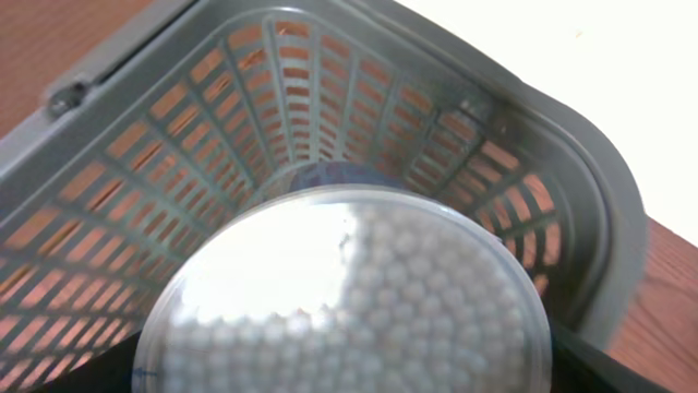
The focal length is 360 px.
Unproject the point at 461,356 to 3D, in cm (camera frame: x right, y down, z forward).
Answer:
(2.3, 3.3, 7.2)

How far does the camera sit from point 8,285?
0.213 m

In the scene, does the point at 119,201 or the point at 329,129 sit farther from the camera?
the point at 329,129

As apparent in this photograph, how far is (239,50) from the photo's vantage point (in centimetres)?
25.9

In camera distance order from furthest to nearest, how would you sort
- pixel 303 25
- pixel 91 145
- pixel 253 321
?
1. pixel 303 25
2. pixel 91 145
3. pixel 253 321

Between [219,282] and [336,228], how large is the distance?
0.082 feet

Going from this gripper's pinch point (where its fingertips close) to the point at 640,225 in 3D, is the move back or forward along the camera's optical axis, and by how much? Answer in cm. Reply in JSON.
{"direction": "forward", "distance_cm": 8.4}

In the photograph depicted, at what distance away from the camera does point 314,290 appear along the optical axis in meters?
0.070

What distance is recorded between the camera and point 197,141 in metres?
0.282

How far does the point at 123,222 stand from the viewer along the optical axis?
26.5 centimetres

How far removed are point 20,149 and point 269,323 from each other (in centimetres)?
19.5

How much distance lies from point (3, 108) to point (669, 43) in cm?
58.0

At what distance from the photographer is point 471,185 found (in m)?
0.284

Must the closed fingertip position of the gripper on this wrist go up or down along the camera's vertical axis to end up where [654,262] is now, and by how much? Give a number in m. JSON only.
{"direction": "down", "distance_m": 0.055}

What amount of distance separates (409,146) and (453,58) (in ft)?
0.318

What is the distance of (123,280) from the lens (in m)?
0.307

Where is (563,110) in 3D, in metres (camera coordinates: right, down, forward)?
(0.120, -0.049, 0.200)

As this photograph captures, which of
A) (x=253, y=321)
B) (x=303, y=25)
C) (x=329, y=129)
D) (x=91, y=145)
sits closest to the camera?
(x=253, y=321)

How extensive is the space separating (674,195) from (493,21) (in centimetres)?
31.3

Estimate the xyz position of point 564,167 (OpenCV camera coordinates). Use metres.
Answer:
(0.125, -0.017, 0.207)

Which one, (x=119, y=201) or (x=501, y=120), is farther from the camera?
(x=119, y=201)

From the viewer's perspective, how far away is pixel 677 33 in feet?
1.034

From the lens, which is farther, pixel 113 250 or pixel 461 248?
pixel 113 250

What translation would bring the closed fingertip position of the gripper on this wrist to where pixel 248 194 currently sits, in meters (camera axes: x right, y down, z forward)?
(-0.118, -0.036, 0.312)

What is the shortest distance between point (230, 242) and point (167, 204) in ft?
0.861

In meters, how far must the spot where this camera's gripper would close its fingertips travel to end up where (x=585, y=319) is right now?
0.141

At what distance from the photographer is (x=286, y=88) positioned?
31.7cm
